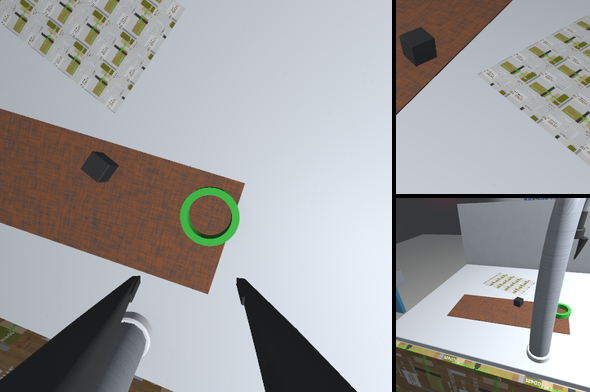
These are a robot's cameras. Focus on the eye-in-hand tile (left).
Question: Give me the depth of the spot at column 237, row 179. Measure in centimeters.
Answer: The depth at the spot at column 237, row 179 is 41.3cm.

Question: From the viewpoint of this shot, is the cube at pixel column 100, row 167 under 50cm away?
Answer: yes

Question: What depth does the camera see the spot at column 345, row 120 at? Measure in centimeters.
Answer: The z-distance from the camera to the spot at column 345, row 120 is 38.6cm.

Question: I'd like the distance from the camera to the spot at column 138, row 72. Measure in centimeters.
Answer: From the lens, the spot at column 138, row 72 is about 40.8cm away.

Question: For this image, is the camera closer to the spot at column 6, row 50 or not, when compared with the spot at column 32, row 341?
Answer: yes

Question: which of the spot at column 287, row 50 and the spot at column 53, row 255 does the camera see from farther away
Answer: Of the spot at column 287, row 50 and the spot at column 53, row 255, the one farther from the camera is the spot at column 53, row 255.

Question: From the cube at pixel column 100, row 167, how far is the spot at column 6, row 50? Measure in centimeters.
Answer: The distance of the cube at pixel column 100, row 167 from the spot at column 6, row 50 is about 29.1cm.

